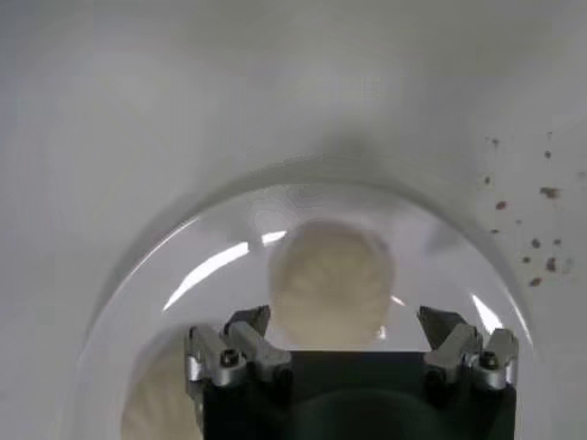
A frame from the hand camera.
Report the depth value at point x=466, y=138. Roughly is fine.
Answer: 30 centimeters
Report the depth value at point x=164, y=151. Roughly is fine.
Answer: 30 centimeters
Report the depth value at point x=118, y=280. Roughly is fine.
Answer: 29 centimeters
